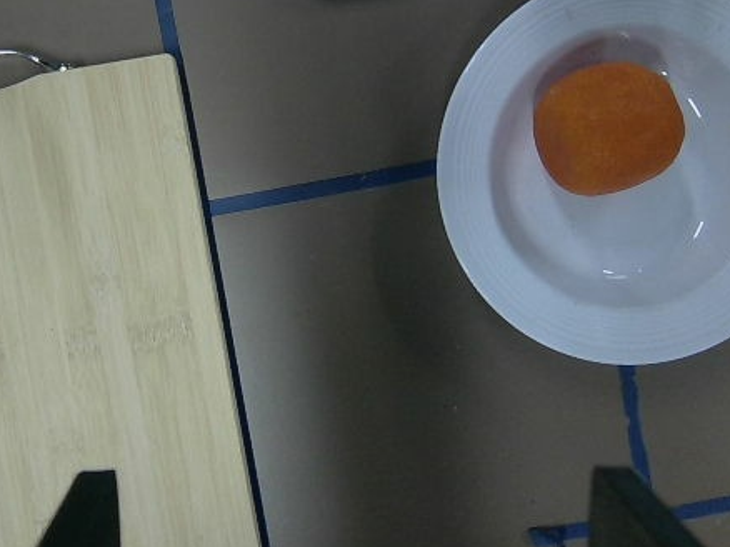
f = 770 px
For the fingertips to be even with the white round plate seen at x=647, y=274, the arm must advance 30.4 cm.
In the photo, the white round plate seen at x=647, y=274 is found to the right of the gripper.
